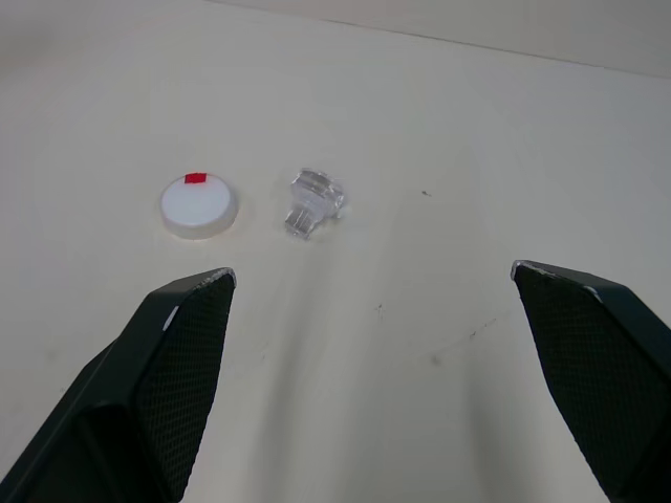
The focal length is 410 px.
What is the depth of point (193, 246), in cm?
21.7
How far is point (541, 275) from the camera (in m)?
0.088
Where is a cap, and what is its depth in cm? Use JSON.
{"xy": [197, 204], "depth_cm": 22.4}
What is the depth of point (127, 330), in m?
0.066
